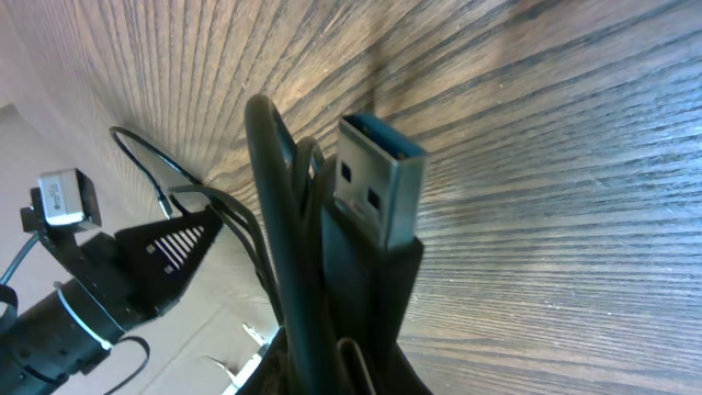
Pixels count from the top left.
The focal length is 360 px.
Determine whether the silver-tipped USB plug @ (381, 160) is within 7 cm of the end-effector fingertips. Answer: yes
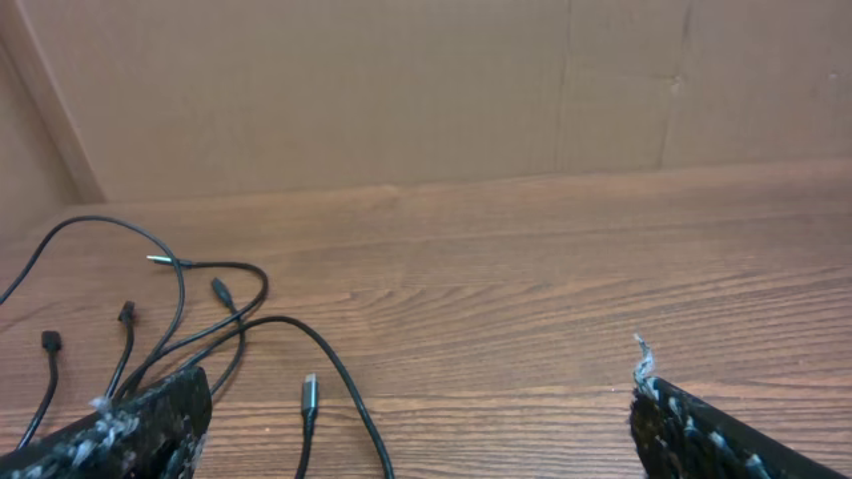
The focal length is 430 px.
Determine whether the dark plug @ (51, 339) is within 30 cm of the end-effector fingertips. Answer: no
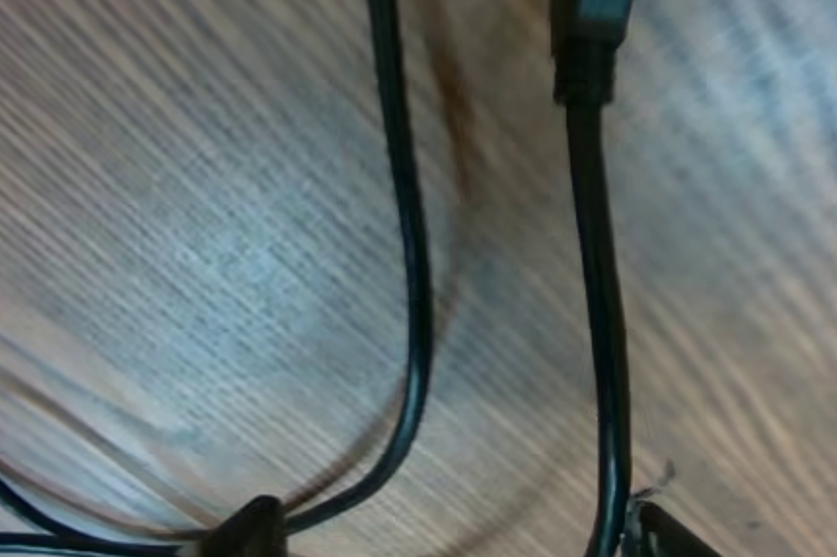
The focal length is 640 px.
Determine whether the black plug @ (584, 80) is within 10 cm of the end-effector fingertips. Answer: yes
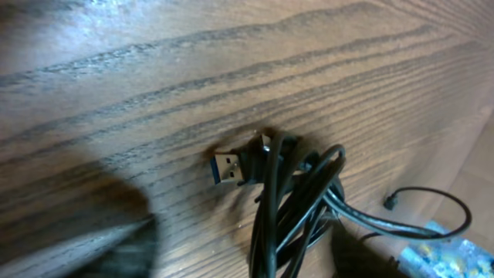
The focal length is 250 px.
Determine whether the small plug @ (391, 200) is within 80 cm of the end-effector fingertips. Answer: yes
